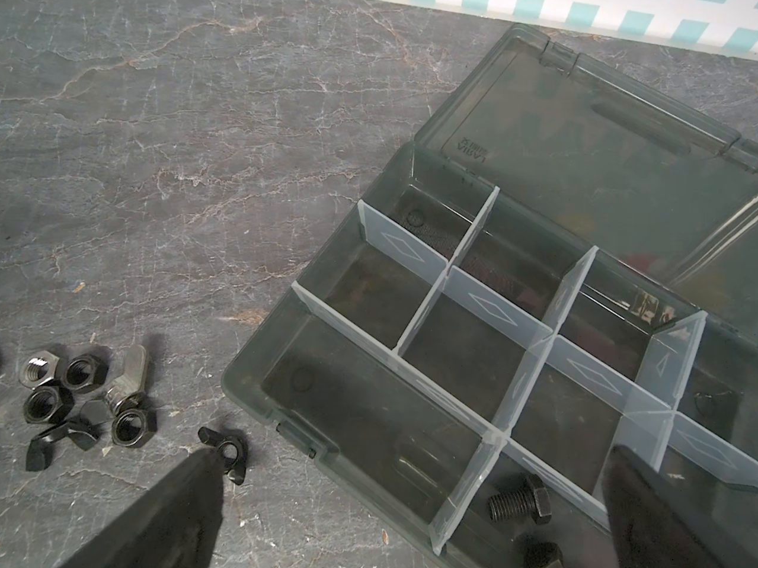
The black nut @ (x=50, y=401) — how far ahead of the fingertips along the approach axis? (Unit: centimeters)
12.8
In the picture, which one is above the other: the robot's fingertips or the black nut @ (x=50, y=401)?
the black nut @ (x=50, y=401)
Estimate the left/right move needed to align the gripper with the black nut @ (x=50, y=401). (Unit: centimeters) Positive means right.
-24.0
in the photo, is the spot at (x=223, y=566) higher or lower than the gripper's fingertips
lower
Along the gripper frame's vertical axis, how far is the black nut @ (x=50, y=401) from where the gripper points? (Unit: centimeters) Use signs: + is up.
-11.0
